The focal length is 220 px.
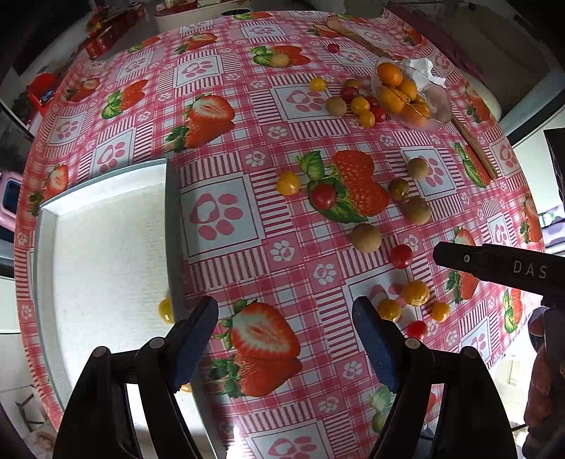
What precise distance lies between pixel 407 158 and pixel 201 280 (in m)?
0.260

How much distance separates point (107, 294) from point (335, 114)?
0.310m

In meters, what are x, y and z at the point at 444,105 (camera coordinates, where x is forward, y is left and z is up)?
(0.204, -0.231, 0.197)

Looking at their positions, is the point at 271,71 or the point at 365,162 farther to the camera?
the point at 271,71

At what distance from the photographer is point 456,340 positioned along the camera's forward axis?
17.7cm

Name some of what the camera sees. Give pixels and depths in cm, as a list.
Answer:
- white tray (106, 247): 16.7 cm

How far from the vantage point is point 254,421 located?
5.83 inches

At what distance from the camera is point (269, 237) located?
186 mm

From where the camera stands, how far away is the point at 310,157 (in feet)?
0.676

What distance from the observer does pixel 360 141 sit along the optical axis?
0.217m

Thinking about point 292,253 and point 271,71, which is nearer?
point 292,253

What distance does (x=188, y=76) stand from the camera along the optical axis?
8.85 inches

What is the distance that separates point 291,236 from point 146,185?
0.509 ft

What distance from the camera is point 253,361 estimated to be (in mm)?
162

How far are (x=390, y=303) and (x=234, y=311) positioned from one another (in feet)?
0.435

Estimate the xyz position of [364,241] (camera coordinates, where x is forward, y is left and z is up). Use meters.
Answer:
(0.171, -0.065, -0.001)

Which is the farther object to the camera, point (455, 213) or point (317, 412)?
point (455, 213)

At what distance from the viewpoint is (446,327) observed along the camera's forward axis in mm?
180
